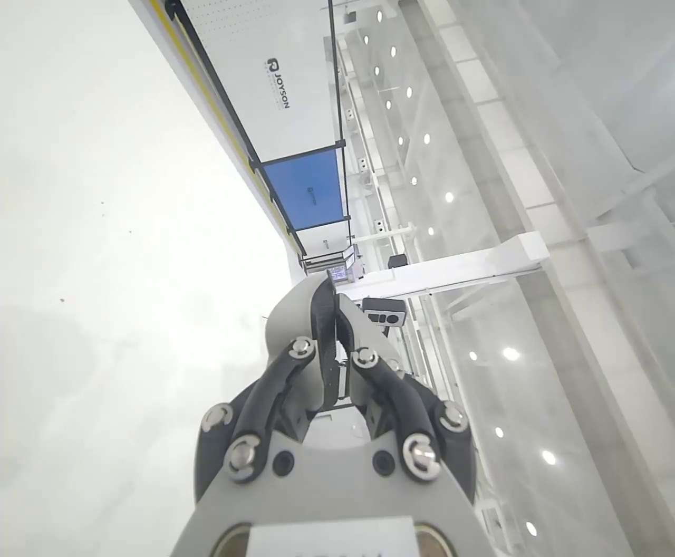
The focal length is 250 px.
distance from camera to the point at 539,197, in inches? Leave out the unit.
113.5
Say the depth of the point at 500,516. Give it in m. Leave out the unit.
3.894
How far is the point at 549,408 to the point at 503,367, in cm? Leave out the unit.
81.3
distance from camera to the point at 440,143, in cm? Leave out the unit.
423.6
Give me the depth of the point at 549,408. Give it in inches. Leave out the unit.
119.0
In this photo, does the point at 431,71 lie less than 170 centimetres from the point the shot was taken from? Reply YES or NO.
NO
